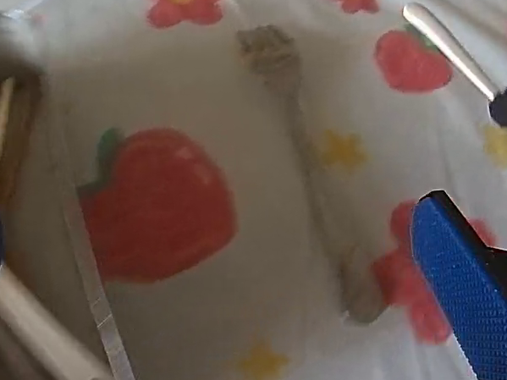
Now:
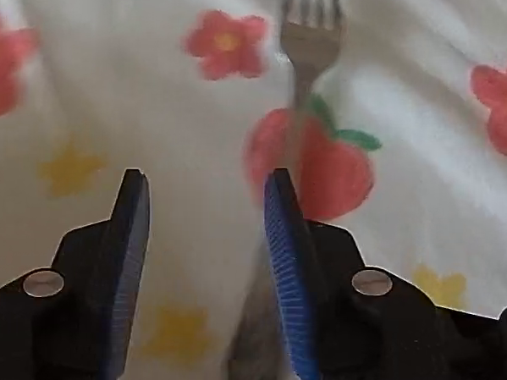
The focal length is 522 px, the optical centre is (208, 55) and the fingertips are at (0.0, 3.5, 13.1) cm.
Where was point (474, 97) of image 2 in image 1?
out of view
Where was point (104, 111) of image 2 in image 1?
[280, 26]
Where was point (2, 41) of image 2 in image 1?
out of view
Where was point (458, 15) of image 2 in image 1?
out of view
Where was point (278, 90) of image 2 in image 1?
[390, 21]
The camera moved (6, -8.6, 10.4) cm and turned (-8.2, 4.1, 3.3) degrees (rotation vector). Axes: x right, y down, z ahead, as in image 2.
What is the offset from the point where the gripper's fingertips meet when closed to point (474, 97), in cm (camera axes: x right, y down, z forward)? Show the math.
Match in image 1: out of view, so can't triangulate
Depth ≈ 20.7 cm
Right of the camera ≈ 11.7 cm
Down from the camera ≈ 1.8 cm
From the fingertips = (right, down, depth) - fingertips = (11.7, 1.8, 20.7) - (0.0, 3.5, 13.1) = (11.7, -1.7, 7.6) cm
Between the fingers? no
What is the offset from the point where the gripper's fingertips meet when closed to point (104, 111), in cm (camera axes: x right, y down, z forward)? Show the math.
Match in image 1: (280, 26)
Lens distortion: small
Corrected for the turn = (280, 26) rotated by (8.2, -4.1, -3.3) degrees = (239, -53)
Disparity in y = -53 - 111 = -164 px
Pixels from centre = -53 - 55 = -108 px
Depth = (focal length · move down - pixels from centre · move ahead) / disparity = (522 · (-8.6) - (-108) · 10.4) / (-164) = (-4489.2 - (-1123.2)) / (-164) = -3366 / (-164) = 20.5 cm
Right of the camera = (x - centre x) · depth / focal length = (104 - 208) · 20.5 / 522 = -4.1 cm
Down from the camera = (y - centre y) · depth / focal length = (111 - 55) · 20.5 / 522 = 2.2 cm
From the fingertips = (right, down, depth) - fingertips = (-4.1, 2.2, 20.5) - (0.0, 3.5, 13.1) = (-4.1, -1.3, 7.4) cm
Between the fingers? no
